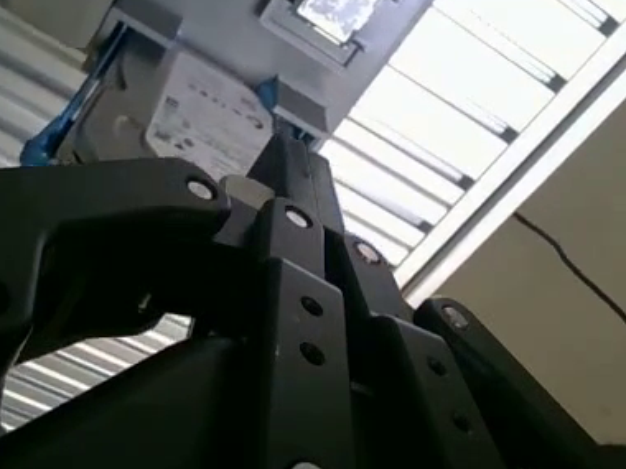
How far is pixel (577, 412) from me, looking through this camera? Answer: The estimated depth of pixel (577, 412) from the camera is 1775 millimeters.
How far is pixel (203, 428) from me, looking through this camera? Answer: The estimated depth of pixel (203, 428) from the camera is 74 millimeters.
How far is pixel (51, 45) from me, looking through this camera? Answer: The estimated depth of pixel (51, 45) from the camera is 347 millimeters.
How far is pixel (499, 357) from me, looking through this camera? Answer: The estimated depth of pixel (499, 357) from the camera is 114 millimeters.
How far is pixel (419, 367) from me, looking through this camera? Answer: The estimated depth of pixel (419, 367) from the camera is 92 millimeters.
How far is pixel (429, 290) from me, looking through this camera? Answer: The estimated depth of pixel (429, 290) from the camera is 459 millimeters.
